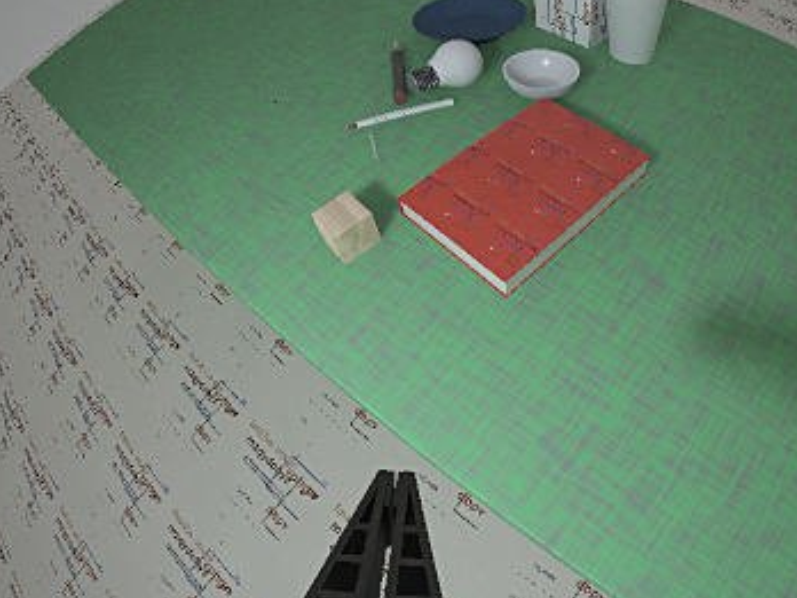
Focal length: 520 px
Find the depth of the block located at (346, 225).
Approximately 39.3 cm.
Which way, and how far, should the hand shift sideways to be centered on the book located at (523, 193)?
7.4 cm right or so.
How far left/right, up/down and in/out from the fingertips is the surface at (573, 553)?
Head 9.1 cm right, 13.1 cm down and 10.9 cm forward.
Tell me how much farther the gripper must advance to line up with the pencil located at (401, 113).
Looks like 42.2 cm.
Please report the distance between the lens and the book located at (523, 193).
Approximately 40.8 cm.
